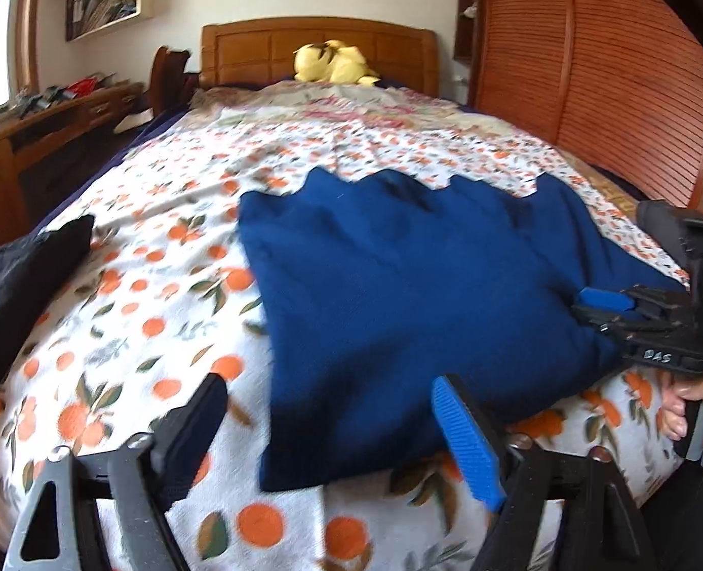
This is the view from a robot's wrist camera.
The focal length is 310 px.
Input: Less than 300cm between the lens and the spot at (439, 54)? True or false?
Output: True
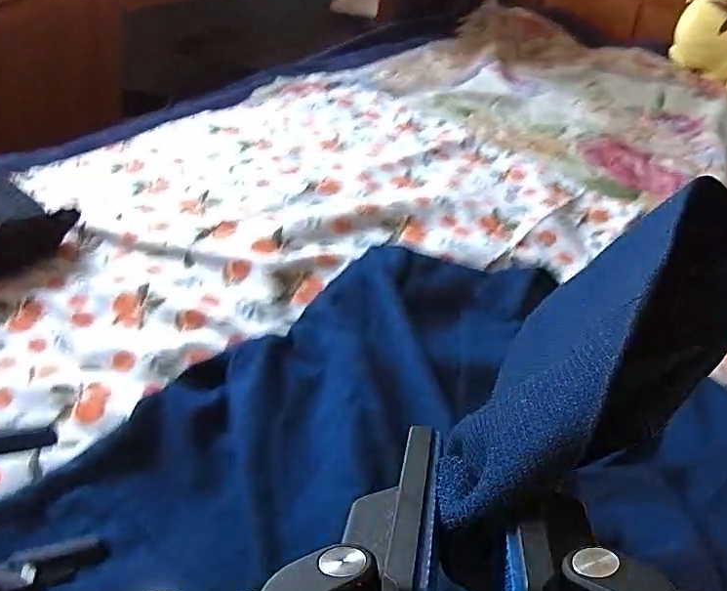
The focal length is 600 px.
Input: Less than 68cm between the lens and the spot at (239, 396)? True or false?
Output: True
